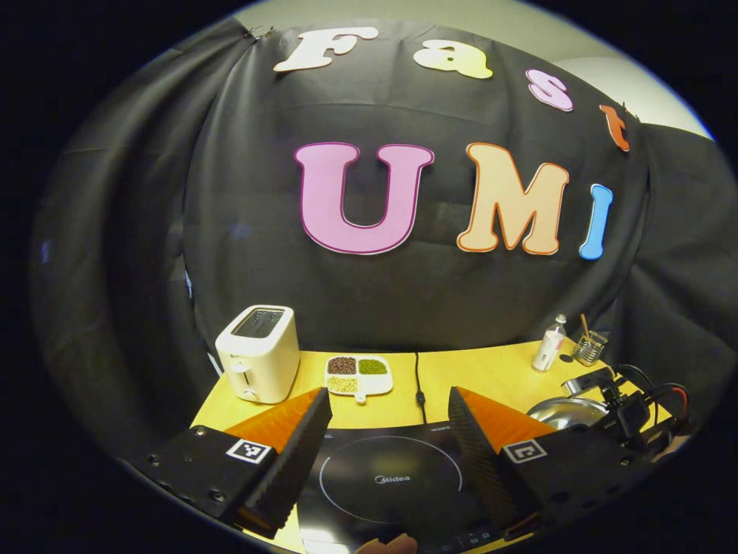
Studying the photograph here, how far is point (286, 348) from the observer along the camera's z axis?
471 mm

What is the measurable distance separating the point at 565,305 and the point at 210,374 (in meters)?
1.208

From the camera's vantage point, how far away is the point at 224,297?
587 mm

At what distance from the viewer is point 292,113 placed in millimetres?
458

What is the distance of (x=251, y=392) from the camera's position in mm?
385

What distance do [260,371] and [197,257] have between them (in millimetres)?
408

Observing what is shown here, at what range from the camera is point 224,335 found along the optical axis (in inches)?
15.48

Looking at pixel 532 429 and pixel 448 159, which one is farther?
pixel 448 159

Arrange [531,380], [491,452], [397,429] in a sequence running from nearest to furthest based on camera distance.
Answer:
[491,452] → [397,429] → [531,380]

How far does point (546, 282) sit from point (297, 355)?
734mm

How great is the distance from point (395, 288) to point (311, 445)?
519 mm

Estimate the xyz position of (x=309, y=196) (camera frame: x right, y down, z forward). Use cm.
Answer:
(-13.9, -20.8, 52.5)

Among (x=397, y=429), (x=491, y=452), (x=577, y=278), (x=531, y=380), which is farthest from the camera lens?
(x=577, y=278)

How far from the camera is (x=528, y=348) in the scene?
0.633 m

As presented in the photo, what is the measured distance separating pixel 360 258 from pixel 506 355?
0.525 m

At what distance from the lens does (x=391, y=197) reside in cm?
52.3

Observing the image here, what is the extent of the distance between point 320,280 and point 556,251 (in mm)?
672

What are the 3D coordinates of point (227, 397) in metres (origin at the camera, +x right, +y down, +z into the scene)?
(-0.313, 0.287, 0.404)

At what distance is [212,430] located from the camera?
2.57 inches

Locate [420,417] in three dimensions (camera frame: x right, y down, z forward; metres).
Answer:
(0.094, 0.313, 0.402)

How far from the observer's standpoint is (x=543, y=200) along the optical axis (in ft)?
1.667

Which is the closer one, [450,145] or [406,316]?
[450,145]

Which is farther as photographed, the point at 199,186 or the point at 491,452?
the point at 199,186
